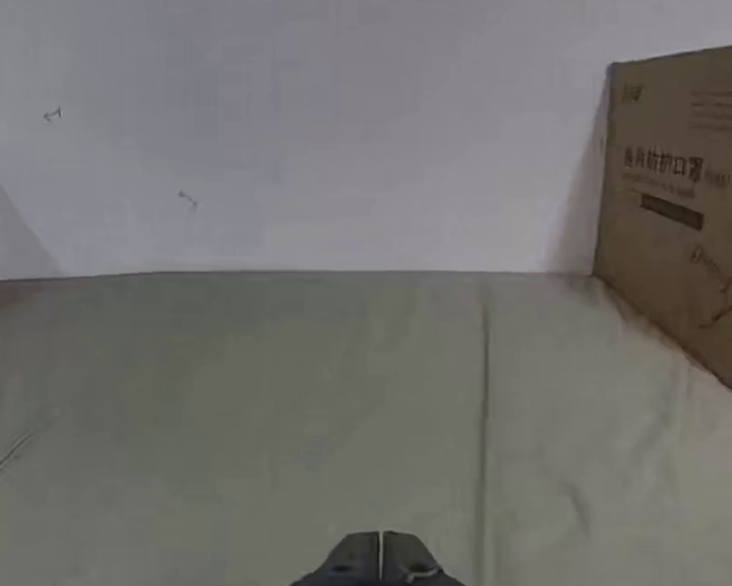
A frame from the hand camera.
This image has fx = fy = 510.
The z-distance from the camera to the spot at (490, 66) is 39.0in.
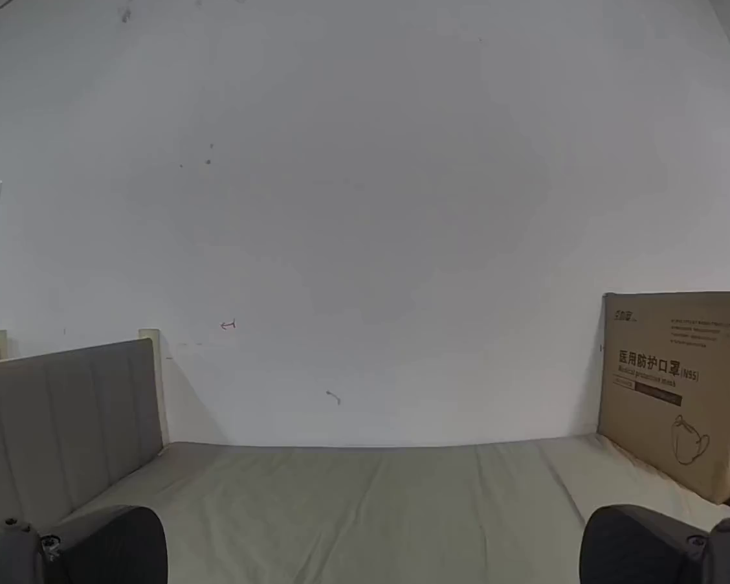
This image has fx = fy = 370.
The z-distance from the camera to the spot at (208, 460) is 37.1in.
